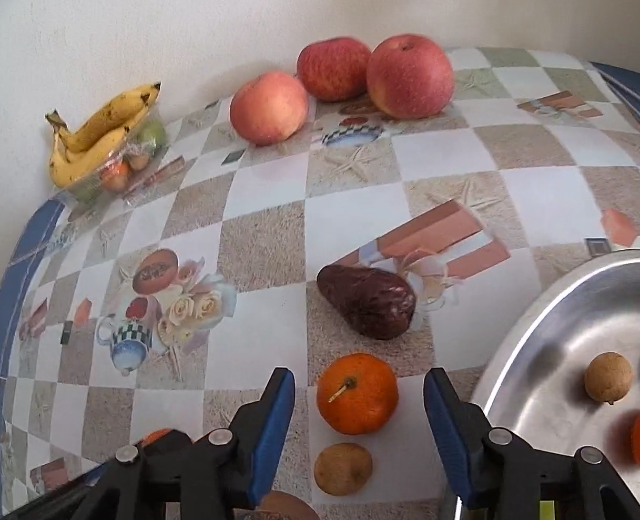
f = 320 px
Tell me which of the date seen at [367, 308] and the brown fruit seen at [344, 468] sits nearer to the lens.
the brown fruit

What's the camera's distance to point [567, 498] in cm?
about 4.3 cm

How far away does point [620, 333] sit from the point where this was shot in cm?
about 11.1 cm

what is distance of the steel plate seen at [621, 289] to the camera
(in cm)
about 10.9 cm

